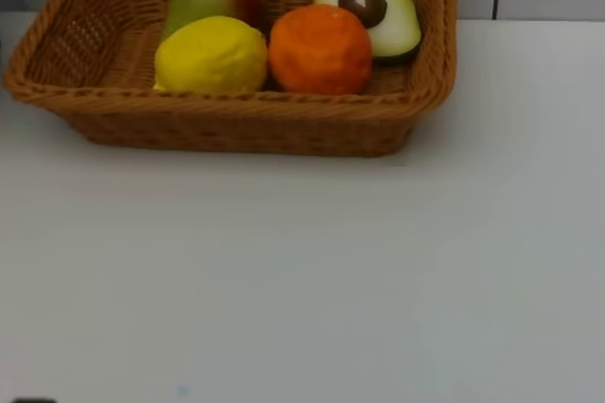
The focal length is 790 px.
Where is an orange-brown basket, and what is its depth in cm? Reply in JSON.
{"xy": [240, 125], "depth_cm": 52.8}
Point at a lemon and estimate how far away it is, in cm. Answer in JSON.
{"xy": [210, 58], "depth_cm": 52.7}
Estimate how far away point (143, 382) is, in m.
0.442
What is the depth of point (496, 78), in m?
0.620
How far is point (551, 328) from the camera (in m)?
0.457
